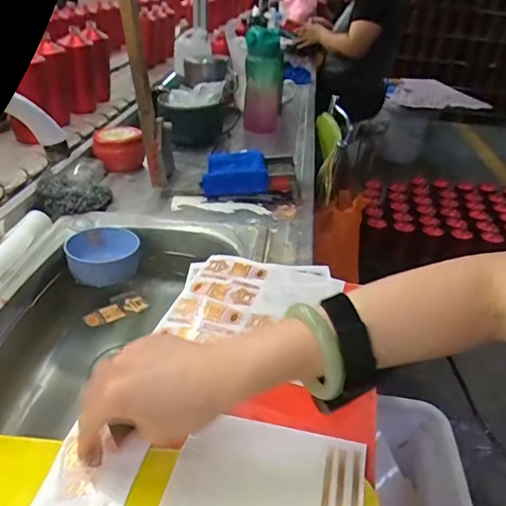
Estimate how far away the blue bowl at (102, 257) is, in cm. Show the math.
Opposite edges: (65, 256), (141, 256)
True size ~ 11.9 cm
Apparent size = 141 - 65 = 76 px
Focal length ~ 480 px
Distance = focal length * true size / apparent size = 480 * 11.9 / 76 = 75.2 cm
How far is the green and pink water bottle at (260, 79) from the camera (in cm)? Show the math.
Opposite edges: (264, 26), (260, 134)
True size ~ 26.5 cm
Apparent size = sqrt((264 - 260)**2 + (134 - 26)**2) = 108 px
Distance = focal length * true size / apparent size = 480 * 26.5 / 108 = 117.8 cm
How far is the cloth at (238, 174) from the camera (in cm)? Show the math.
Opposite edges: (202, 176), (268, 176)
True size ~ 13.0 cm
Apparent size = 268 - 202 = 66 px
Distance = focal length * true size / apparent size = 480 * 13.0 / 66 = 94.5 cm
